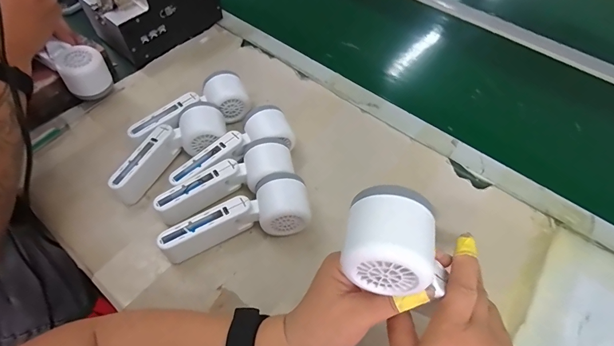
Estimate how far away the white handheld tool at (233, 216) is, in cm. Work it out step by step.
Opposite edges: (156, 240), (309, 201)
Real span across the line of sight ≈ 17.7 cm
Span in pixels = √((309 − 156)² + (240 − 201)²) = 158 px
Focal length ≈ 350 px
Depth = focal length × real span ÷ span in pixels = 350 × 17.7 ÷ 158 = 39.2 cm
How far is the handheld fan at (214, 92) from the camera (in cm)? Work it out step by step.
Opposite edges: (135, 139), (237, 74)
Real span across the line of sight ≈ 16.6 cm
Span in pixels = √((237 − 135)² + (139 − 74)²) = 121 px
Depth = focal length × real span ÷ span in pixels = 350 × 16.6 ÷ 121 = 48.0 cm
